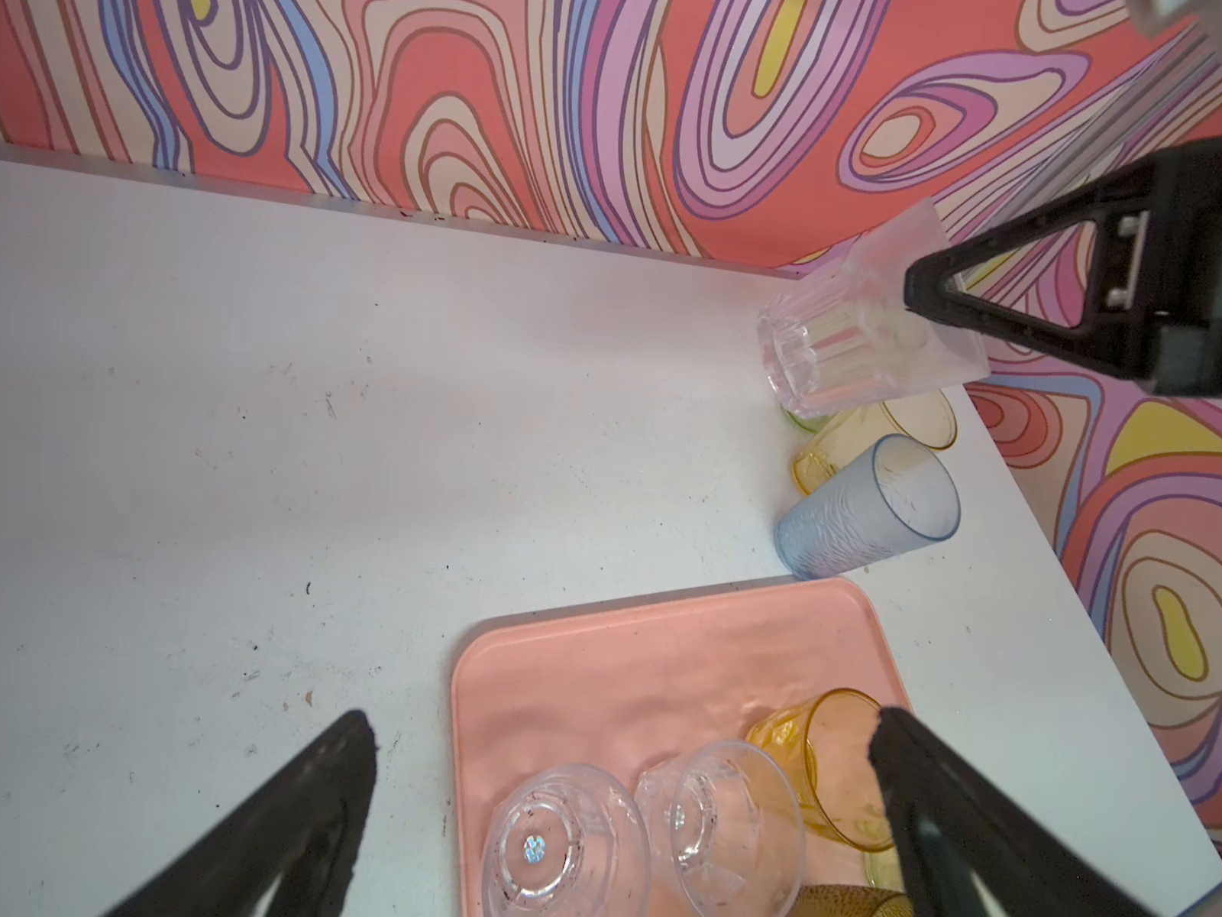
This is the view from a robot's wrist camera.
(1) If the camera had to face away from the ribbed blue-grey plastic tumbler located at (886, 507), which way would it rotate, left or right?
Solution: left
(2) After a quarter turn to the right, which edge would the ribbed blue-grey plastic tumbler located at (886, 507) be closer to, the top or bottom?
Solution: bottom
